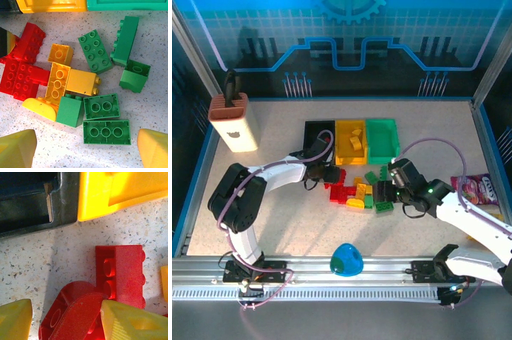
How far does the hand have to reach forward to get level with the red upright brick at column 122, row 276? Answer in a sentence. -> Ignoring sideways offset, the red upright brick at column 122, row 276 is ahead of the fingertips along the tool axis by 10 millimetres.
Determine whether the red upright brick at column 122, row 276 is positioned to the right of the gripper in the frame. (yes/no) -> Yes
Need the left-right offset of the red rounded brick at column 70, row 312 wrt the fingertips. Answer in a sentence. -> In the left-right direction, the red rounded brick at column 70, row 312 is displaced from the claw by 2 millimetres right.
In the eye-in-hand camera, how far vertically is the red upright brick at column 122, row 276 from the gripper's approach line? Answer in a sentence. -> On the wrist cam picture, the red upright brick at column 122, row 276 is away from where the fingers aim, vertically, by 17 millimetres up.
